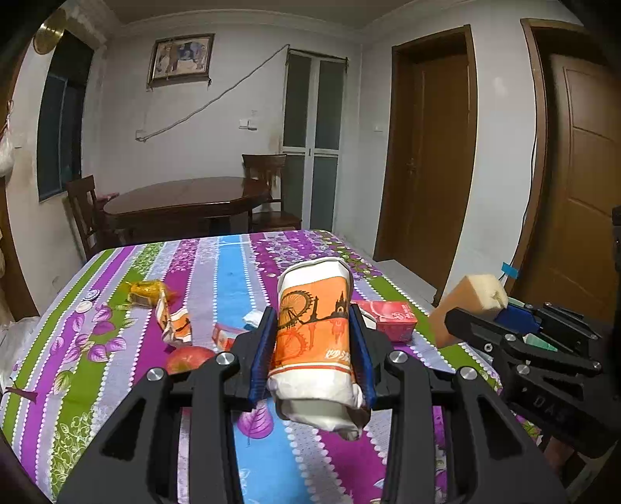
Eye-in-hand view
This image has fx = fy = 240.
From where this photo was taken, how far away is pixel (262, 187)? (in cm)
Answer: 140.6 centimeters
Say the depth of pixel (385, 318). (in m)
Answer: 0.294 meters
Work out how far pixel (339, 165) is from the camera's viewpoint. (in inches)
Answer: 93.1 inches
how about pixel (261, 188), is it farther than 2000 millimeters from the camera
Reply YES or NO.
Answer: NO
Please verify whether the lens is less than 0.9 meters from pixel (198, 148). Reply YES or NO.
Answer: NO
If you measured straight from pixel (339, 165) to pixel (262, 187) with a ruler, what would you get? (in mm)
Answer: 1243 millimeters
